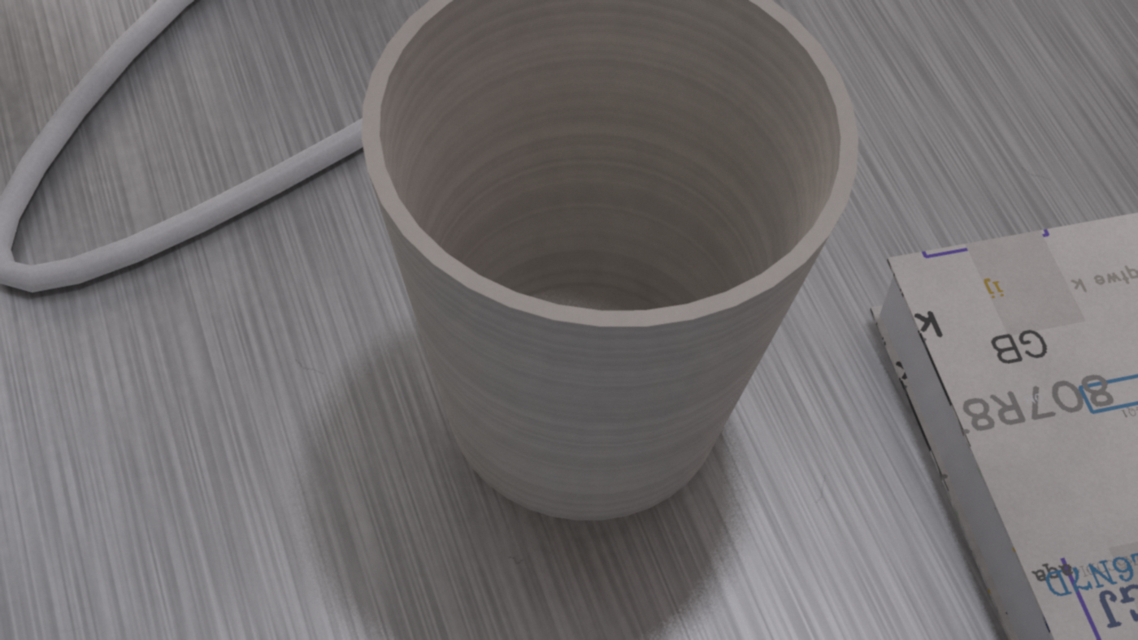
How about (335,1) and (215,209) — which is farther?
(335,1)

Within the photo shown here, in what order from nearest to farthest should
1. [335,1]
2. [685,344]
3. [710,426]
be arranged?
[685,344] → [710,426] → [335,1]

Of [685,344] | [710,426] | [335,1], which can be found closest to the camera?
[685,344]

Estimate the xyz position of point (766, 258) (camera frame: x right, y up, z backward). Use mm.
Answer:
(38, 12, -313)

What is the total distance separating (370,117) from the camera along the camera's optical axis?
0.274 m

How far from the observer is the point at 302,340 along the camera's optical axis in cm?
35.5

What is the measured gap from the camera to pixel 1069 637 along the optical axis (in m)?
0.302

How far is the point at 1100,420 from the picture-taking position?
1.080 ft

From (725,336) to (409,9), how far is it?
0.180 meters

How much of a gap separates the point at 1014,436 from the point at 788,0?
14.5cm

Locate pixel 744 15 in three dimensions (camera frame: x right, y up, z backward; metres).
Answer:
(0.032, 0.055, -0.296)

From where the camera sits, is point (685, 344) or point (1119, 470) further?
point (1119, 470)

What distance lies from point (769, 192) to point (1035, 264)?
75 mm

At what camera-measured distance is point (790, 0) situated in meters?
0.420

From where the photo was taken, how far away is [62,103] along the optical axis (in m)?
0.384

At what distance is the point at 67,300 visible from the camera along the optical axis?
359mm

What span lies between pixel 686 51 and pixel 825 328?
83 mm

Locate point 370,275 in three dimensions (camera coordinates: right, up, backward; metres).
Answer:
(-0.044, 0.010, -0.366)

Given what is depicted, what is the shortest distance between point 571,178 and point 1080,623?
132 mm

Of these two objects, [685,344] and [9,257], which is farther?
[9,257]

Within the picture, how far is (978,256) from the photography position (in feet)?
1.152

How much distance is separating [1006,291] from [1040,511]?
0.052m

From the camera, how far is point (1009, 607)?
32.4 cm
